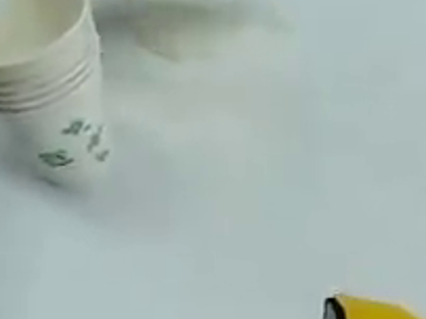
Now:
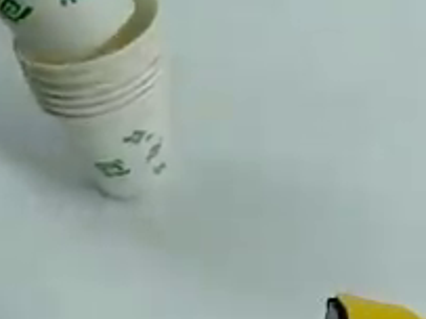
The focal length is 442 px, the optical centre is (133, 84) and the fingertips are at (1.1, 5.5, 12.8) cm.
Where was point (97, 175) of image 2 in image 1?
[43, 167]
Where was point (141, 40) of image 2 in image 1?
[73, 32]
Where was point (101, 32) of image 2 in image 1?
[36, 27]
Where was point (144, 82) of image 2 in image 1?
[80, 73]
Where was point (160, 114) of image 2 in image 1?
[97, 103]
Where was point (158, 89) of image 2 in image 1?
[94, 78]
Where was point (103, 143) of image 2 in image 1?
[45, 135]
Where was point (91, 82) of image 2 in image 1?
[29, 77]
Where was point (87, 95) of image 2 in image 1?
[26, 89]
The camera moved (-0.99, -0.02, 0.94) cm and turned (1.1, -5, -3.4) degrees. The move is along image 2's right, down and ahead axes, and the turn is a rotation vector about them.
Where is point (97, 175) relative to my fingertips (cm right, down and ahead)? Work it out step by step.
Match in image 1: (43, 167)
Lens distortion: too large to triangulate
Depth by eye ≈ 25.7 cm
Right of the camera = (x − centre x) × depth / focal length = (97 − 133) × 25.7 / 442 = -2.1 cm
Down from the camera = (y − centre y) × depth / focal length = (175 − 84) × 25.7 / 442 = 5.3 cm
Offset = (right, down, depth) − fingertips = (-2.1, 5.3, 25.7) − (1.1, 5.5, 12.8) = (-3.2, -0.2, 12.9) cm
Between the fingers? no
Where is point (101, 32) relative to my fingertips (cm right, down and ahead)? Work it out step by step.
Match in image 1: (36, 27)
Lens distortion: too large to triangulate
Depth by eye ≈ 20.1 cm
Right of the camera = (x − centre x) × depth / focal length = (101 − 133) × 20.1 / 442 = -1.5 cm
Down from the camera = (y − centre y) × depth / focal length = (32 − 84) × 20.1 / 442 = -2.4 cm
Offset = (right, down, depth) − fingertips = (-1.5, -2.4, 20.1) − (1.1, 5.5, 12.8) = (-2.6, -7.9, 7.3) cm
Between the fingers? no
